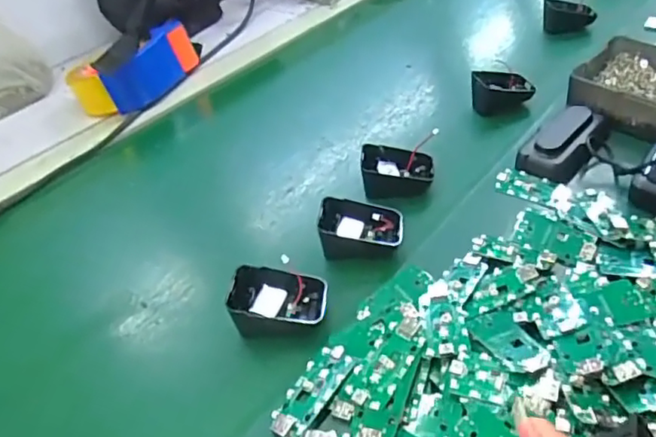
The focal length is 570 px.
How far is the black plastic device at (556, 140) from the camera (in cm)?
54.6
